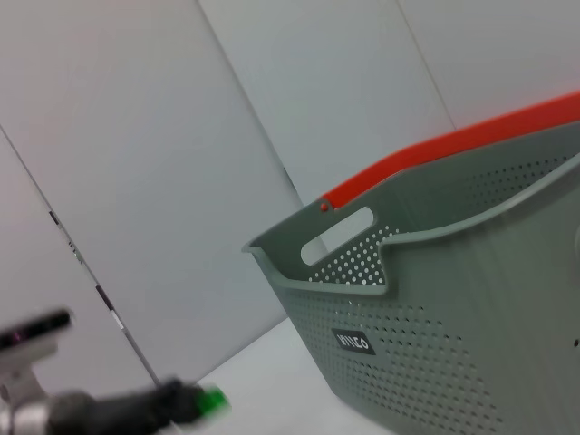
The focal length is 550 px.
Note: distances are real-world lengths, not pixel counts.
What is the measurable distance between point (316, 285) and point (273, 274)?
9.0 centimetres

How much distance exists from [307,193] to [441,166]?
35.7 cm

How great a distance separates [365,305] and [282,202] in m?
0.585

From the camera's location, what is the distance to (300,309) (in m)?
0.522

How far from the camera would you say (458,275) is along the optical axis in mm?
307

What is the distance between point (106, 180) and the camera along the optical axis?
861mm

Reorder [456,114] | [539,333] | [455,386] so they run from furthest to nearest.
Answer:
[456,114]
[455,386]
[539,333]

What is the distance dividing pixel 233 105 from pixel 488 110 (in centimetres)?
49.1

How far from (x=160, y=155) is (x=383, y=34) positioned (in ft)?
1.394

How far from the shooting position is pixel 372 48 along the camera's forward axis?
2.178 feet

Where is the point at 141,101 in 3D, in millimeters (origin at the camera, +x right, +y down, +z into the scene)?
(-247, -190, 885)

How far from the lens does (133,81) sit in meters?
0.882

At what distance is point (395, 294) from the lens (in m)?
0.360

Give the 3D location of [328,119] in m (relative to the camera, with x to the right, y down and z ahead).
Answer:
(0.048, -0.146, 0.800)

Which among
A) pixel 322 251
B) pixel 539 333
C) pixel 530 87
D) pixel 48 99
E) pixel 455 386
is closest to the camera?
pixel 539 333

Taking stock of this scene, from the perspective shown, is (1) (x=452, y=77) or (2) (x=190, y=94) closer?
(1) (x=452, y=77)

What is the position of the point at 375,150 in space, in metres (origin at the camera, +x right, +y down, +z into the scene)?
(0.109, -0.093, 0.750)

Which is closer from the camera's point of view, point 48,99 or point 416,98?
point 416,98

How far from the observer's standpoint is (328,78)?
0.755m

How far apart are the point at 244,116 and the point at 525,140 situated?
1.744 feet

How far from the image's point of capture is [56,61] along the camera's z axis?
2.754ft

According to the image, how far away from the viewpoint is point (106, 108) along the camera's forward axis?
0.865 meters
